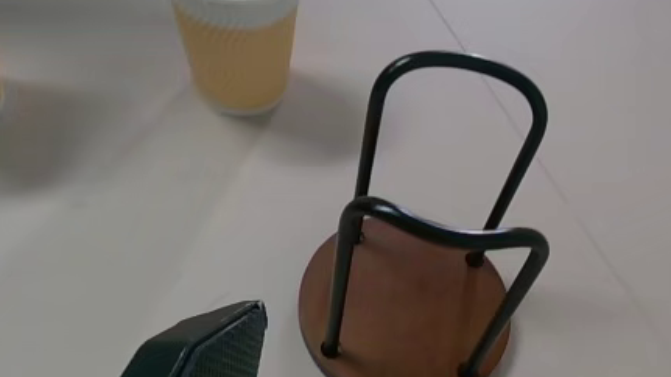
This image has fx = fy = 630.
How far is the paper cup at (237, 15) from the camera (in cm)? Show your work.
Actual size ≈ 5.9 cm
Endpoints: (175, 15), (295, 15)
Apparent size = 295 − 175 = 120 px
Depth = focal length × actual size / apparent size = 630 × 5.9 / 120 = 31.0 cm
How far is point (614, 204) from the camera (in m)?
0.376
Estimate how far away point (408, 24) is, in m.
0.436
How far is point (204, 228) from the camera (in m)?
0.310
